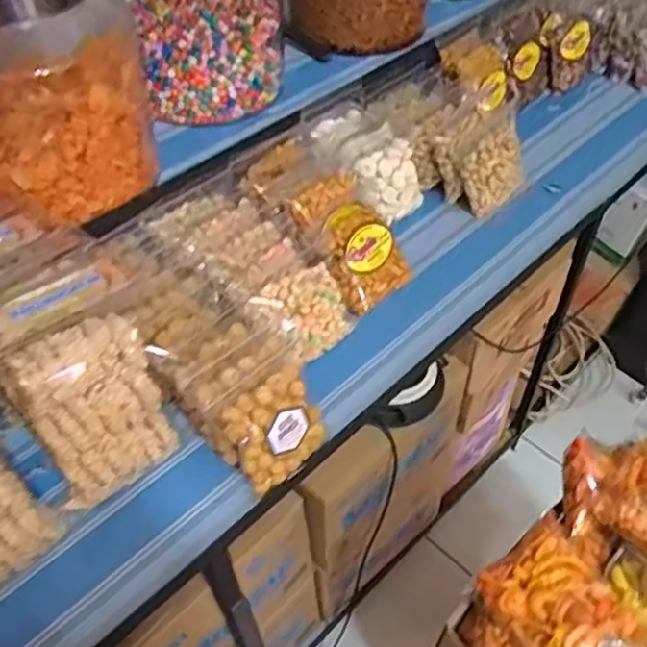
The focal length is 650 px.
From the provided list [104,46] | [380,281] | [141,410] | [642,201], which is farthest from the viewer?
[642,201]

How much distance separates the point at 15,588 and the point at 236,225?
565mm

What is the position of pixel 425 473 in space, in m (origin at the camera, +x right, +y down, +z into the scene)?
(0.200, 0.297, 1.248)

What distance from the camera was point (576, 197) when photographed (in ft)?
3.91

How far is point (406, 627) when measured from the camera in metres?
1.77

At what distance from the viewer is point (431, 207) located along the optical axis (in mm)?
1195

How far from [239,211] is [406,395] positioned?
376 millimetres

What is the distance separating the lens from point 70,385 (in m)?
0.70

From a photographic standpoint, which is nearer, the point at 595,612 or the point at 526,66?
the point at 595,612

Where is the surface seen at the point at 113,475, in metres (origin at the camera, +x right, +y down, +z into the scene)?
(-0.247, 0.182, 0.760)

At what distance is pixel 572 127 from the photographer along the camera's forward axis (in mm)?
1356

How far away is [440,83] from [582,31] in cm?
39.3

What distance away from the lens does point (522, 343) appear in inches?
49.88

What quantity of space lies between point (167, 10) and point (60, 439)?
75.4 centimetres

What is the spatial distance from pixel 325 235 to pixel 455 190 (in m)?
0.33

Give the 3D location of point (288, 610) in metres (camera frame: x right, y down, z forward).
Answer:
(-0.064, 0.531, 1.145)

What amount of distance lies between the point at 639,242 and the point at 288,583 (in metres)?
1.26

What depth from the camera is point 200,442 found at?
841 mm

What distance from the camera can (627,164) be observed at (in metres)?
1.26

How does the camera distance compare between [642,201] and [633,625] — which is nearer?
[633,625]

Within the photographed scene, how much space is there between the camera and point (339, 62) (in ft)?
4.01

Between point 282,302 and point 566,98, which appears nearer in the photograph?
point 282,302

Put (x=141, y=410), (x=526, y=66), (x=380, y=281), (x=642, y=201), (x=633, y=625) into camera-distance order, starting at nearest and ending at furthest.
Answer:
1. (x=633, y=625)
2. (x=141, y=410)
3. (x=380, y=281)
4. (x=526, y=66)
5. (x=642, y=201)
